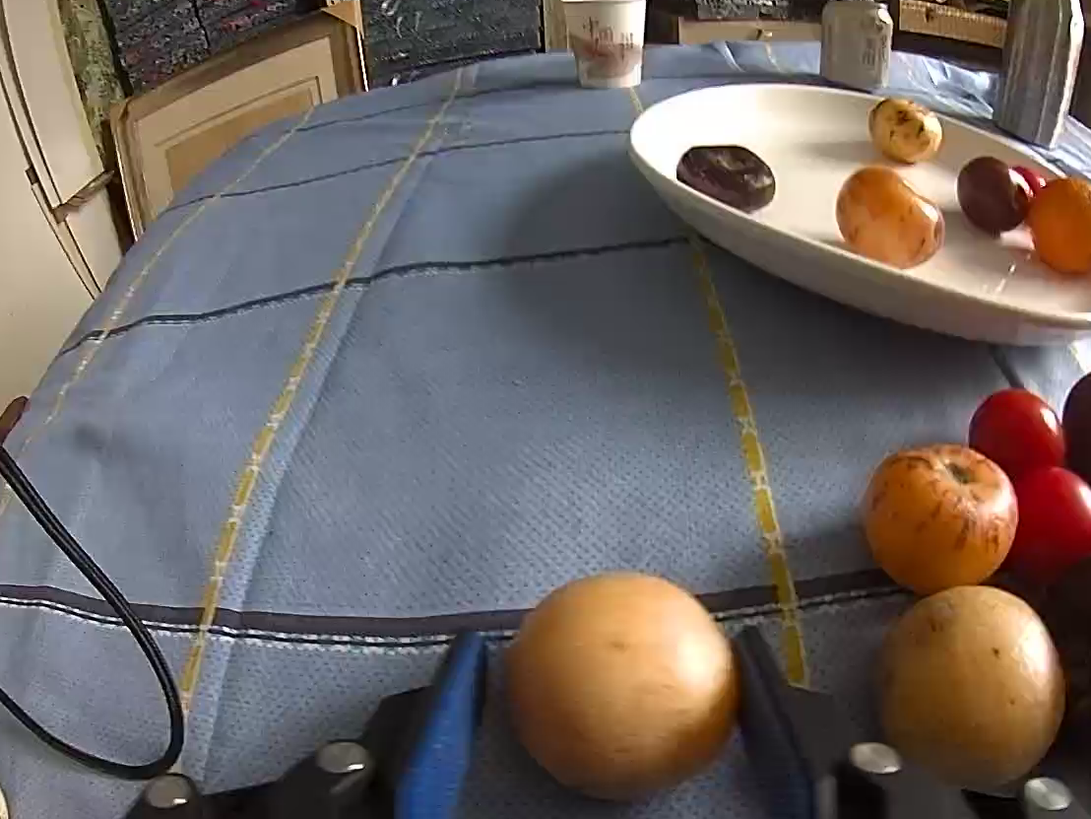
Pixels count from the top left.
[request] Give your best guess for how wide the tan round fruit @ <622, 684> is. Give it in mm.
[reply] 41 mm
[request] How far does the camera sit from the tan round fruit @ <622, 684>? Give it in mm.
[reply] 97 mm
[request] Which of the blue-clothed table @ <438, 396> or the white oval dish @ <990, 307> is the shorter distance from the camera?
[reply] the white oval dish
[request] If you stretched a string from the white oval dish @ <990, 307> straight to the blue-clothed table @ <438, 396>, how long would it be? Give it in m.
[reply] 0.176 m
